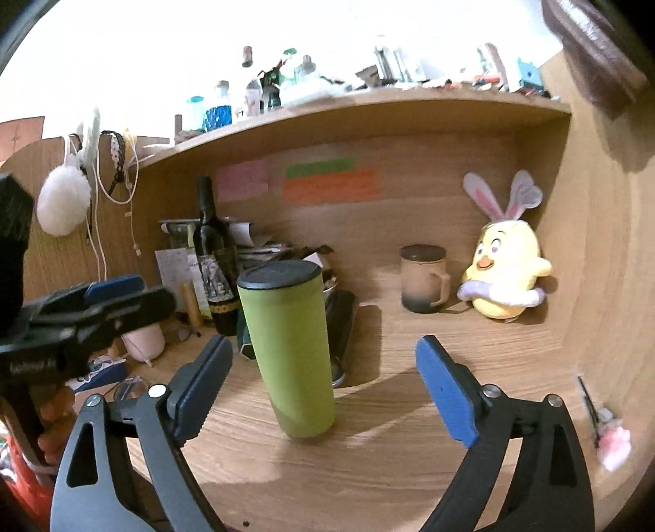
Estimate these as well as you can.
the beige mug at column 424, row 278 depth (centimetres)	43.0
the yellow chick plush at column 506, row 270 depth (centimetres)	33.2
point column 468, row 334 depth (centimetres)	36.8
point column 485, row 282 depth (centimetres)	34.9
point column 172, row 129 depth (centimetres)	36.1
